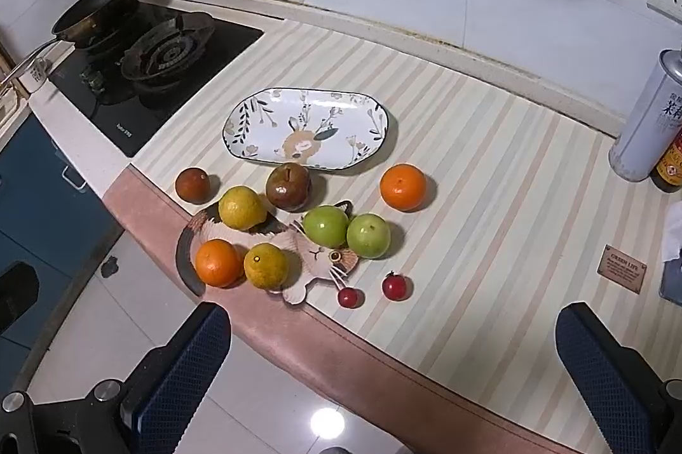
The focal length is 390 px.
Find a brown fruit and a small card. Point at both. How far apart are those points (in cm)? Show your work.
Brown fruit: pixel (287, 187), depth ≈ 51.4 cm
Small card: pixel (619, 267), depth ≈ 47.9 cm
Gap in the image plane ≈ 47.2 cm
Depth gap = 51.4 - 47.9 = 3.5 cm
Distance = √(gap in the image plane² + depth gap²) = √(47.2² + 3.5²) = 47.3 cm
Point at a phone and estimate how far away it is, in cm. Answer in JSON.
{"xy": [679, 284], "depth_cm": 44.2}
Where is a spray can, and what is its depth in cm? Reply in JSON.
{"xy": [675, 84], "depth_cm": 38.5}
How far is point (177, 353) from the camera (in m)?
0.083
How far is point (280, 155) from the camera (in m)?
0.599
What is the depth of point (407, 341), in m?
0.451
